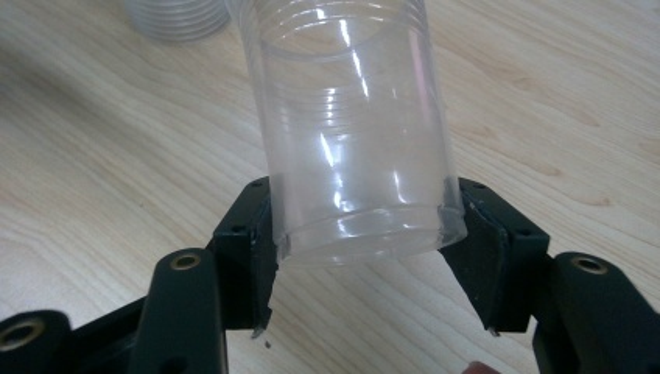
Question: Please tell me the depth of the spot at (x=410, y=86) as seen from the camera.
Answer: 7.9 centimetres.

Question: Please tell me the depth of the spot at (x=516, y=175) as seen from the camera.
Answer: 21.3 centimetres.

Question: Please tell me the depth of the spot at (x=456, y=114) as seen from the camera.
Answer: 22.8 centimetres.

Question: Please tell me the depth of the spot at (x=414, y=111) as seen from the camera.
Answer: 7.9 centimetres.

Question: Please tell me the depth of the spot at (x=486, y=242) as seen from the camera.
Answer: 7.8 centimetres.

